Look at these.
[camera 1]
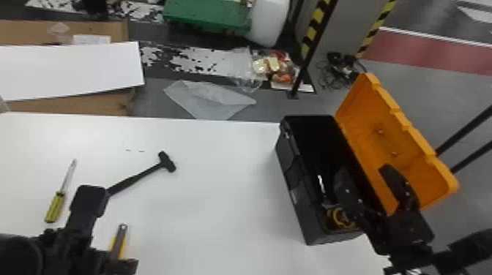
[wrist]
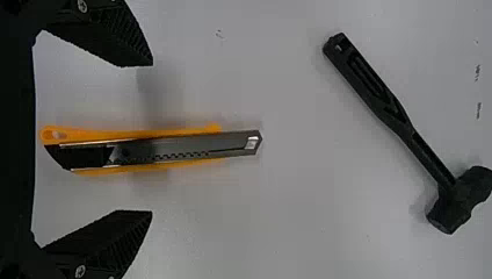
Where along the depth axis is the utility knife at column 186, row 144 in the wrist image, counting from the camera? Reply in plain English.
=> The utility knife at column 186, row 144 in the wrist image lies at roughly 18.5 cm from the camera.
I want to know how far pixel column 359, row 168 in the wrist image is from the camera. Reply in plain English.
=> From the lens, pixel column 359, row 168 in the wrist image is about 22.9 cm away.
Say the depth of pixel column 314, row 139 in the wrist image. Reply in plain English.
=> The photo places pixel column 314, row 139 in the wrist image at a depth of 22.0 cm.
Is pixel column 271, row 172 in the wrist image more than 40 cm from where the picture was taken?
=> no
